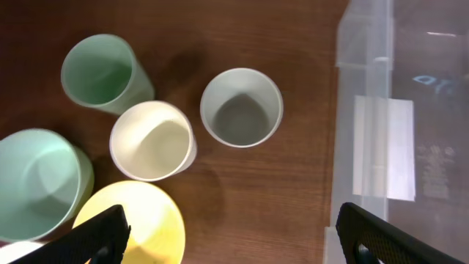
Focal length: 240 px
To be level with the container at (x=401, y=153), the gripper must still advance 18 cm.
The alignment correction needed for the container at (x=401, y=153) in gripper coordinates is 20 cm right and 8 cm down.
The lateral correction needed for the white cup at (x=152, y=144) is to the left.
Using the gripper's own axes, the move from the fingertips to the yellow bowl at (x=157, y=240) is 9 cm left, 17 cm down and 13 cm forward.
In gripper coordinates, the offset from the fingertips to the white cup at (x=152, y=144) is 10 cm left, 7 cm down and 19 cm forward.
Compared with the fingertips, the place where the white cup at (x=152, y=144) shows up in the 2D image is higher.
